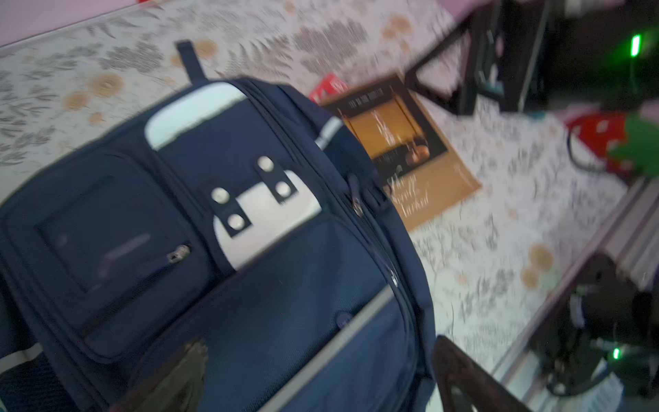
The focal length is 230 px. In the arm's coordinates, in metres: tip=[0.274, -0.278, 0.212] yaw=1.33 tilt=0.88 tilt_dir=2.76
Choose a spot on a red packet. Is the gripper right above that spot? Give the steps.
Red packet: at (330, 86)
Where the gripper would land: (296, 334)
Offset right in the image ~ 0.047 m
Offset up in the image ~ 0.331 m
Image right, in the arm's axes = (cos(yaw), sin(yaw)) = (cos(1.33), sin(1.33)) = (0.238, 0.971)
Image up, in the arm's axes = (-sin(yaw), cos(yaw)) = (-0.971, 0.238)
Move = offset right * image right + offset up * image up = 0.047 * (0.238, 0.971) + 0.331 * (-0.971, 0.238) = (-0.310, 0.124) m
Target = tip + move = (0.274, -0.278) + (-0.310, 0.124) = (-0.036, -0.154) m
Length of the move = sqrt((-0.310)**2 + 0.124**2) = 0.334 m
Lined up (within 0.02 m)? 0.334 >= 0.02, so no
